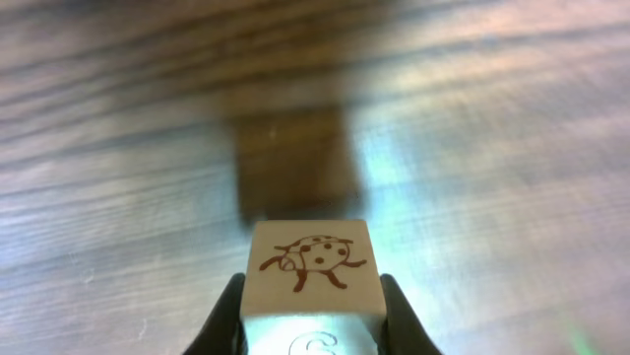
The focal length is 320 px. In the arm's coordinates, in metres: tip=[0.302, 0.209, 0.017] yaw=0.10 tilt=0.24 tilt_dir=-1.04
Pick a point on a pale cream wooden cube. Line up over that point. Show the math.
Pale cream wooden cube: pixel (313, 300)
Where the gripper would land: (305, 238)
Error right in the image ≈ -0.002 m
Error up in the image ≈ 0.021 m, ignoring height (the point only appears below the landing spot because of the viewpoint)
Image right, in the arm's axes = (cos(yaw), sin(yaw)) = (cos(0.10), sin(0.10)) = (0.995, 0.100)
Image up, in the arm's axes = (-sin(yaw), cos(yaw)) = (-0.100, 0.995)
Move = error right × image right + error up × image up = -0.002 × (0.995, 0.100) + 0.021 × (-0.100, 0.995) = (-0.004, 0.021) m
Target = tip + move = (0.302, 0.209) + (-0.004, 0.021) = (0.298, 0.230) m
Length of the move = √((-0.004)² + 0.021²) = 0.021 m
Lined up before the move (within 0.02 m)? 0.021 ≥ 0.02, so no
